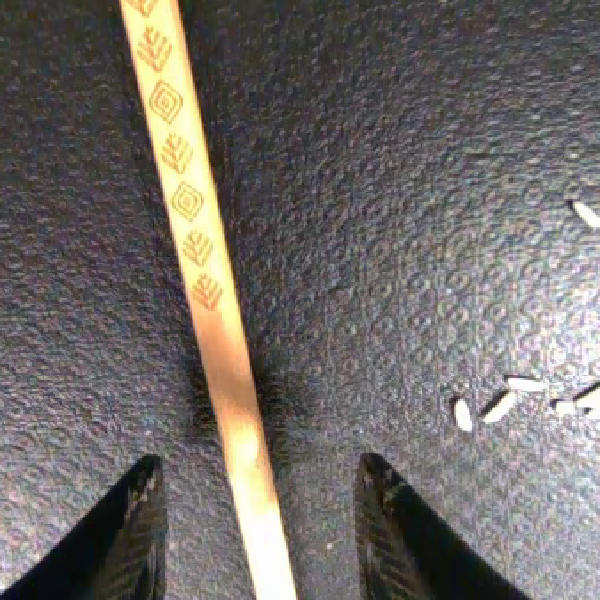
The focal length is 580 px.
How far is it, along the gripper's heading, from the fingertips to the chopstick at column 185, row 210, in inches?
0.5 in along the approach axis.
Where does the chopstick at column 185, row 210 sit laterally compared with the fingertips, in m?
About 0.011 m left, I think.
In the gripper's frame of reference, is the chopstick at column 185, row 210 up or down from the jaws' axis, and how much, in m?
The gripper should go 0.043 m up.
